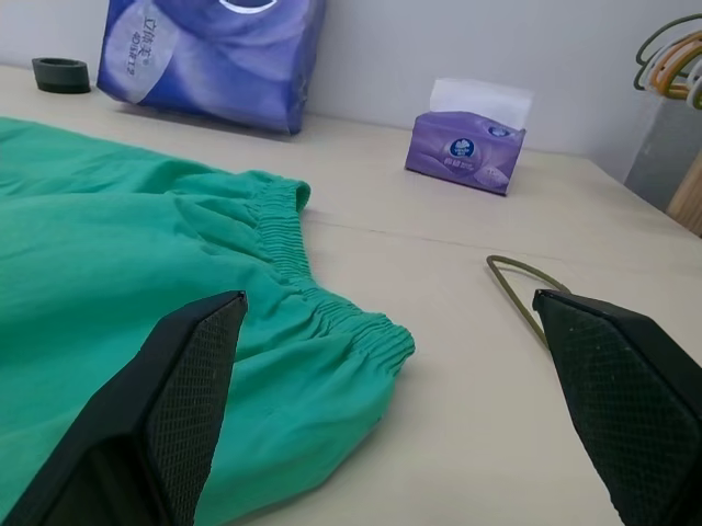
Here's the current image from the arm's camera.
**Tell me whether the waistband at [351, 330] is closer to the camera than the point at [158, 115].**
yes

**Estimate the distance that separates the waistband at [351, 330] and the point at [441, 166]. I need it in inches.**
12.8 in

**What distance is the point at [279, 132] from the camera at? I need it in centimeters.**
51.9 cm

